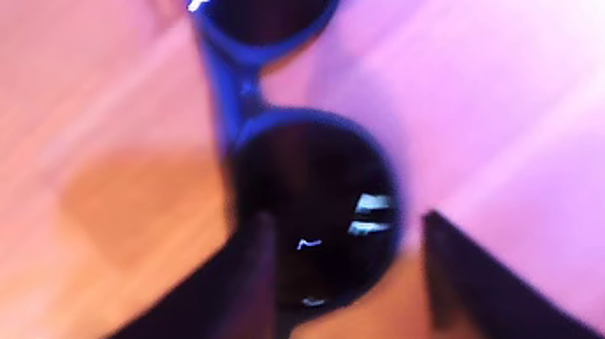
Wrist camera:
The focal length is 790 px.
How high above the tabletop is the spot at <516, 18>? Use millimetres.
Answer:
0
